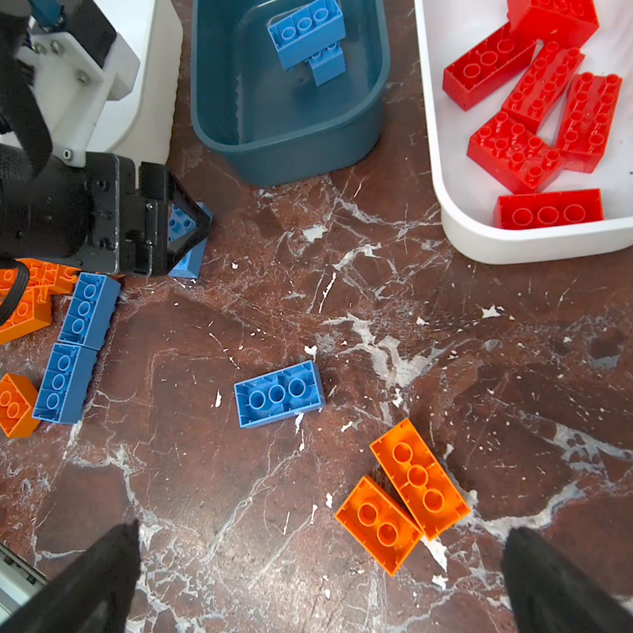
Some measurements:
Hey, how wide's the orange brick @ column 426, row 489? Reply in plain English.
Roughly 3.2cm.
